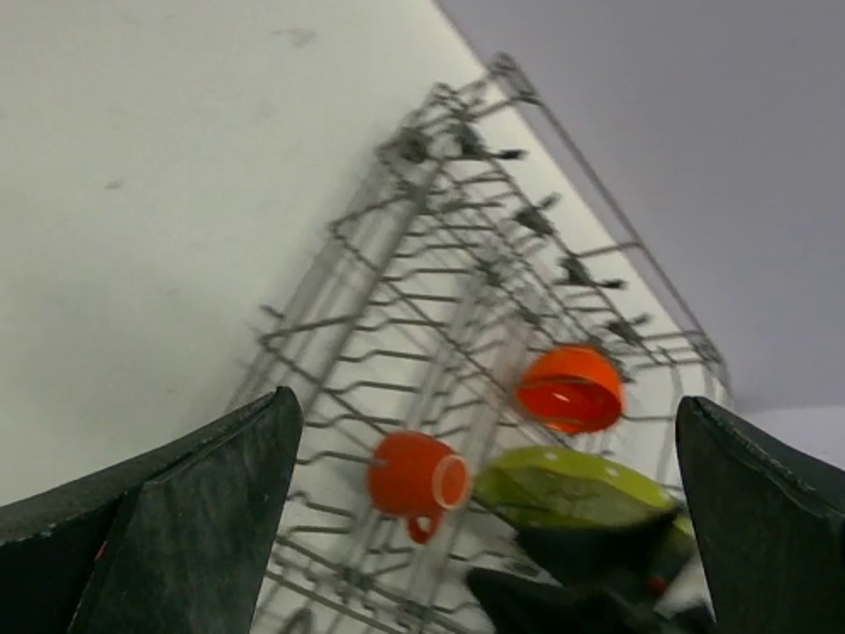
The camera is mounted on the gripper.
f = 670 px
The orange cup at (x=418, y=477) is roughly 7.0 cm across.
